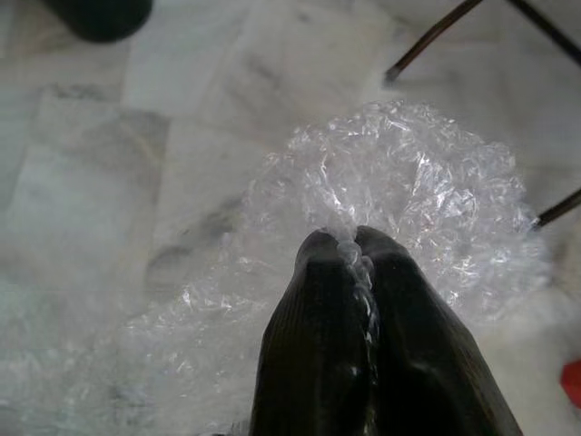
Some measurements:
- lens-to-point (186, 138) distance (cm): 82.4
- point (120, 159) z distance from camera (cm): 82.5
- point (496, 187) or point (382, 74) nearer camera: point (496, 187)
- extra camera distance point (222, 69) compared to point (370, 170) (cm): 74.5
